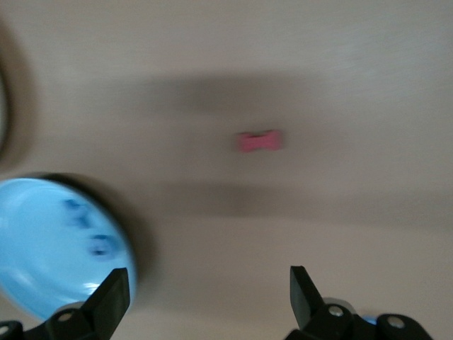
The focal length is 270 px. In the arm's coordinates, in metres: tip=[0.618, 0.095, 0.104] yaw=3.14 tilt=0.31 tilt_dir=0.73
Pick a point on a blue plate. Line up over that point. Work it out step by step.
Blue plate: at (61, 244)
Where the gripper would land: (241, 198)
Gap right in the picture ≈ -0.217 m
Gap up in the picture ≈ -0.075 m
Picture right, in the arm's axes = (cos(yaw), sin(yaw)) = (cos(3.14), sin(3.14)) = (-1.000, 0.002)
Picture up, in the arm's axes = (-sin(yaw), cos(yaw)) = (-0.002, -1.000)
Move = gap right × picture right + gap up × picture up = -0.217 × (-1.000, 0.002) + (-0.075) × (-0.002, -1.000) = (0.217, 0.075) m
New position = tip + move = (0.618, 0.095) + (0.217, 0.075) = (0.835, 0.170) m
Length of the move = √(0.217² + 0.075²) = 0.230 m
Lined up before moving (within 0.02 m)? 0.230 ≥ 0.02, so no
